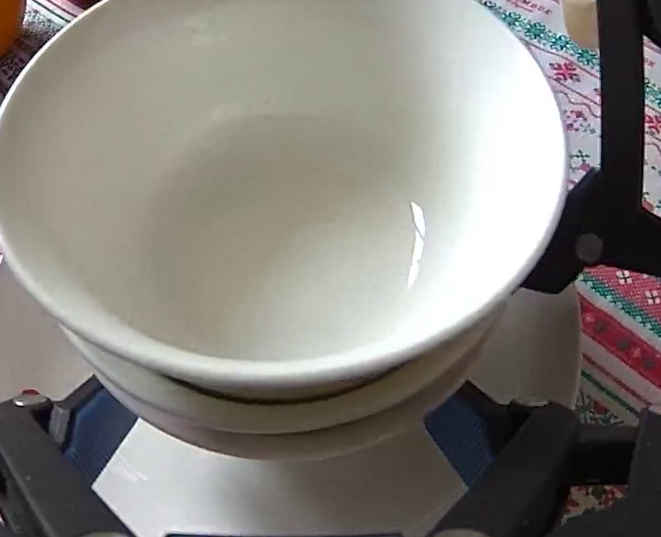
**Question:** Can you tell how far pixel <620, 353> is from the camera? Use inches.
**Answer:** Estimated at 8.2 in.

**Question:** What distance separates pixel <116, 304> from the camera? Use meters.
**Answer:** 0.118 m from the camera.

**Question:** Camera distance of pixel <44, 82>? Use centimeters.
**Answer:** 11.7 cm from the camera.

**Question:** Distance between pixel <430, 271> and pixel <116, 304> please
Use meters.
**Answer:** About 0.068 m, straight-line.

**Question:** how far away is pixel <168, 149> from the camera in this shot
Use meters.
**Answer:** Somewhere near 0.145 m.

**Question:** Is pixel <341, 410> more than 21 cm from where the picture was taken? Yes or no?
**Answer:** No.

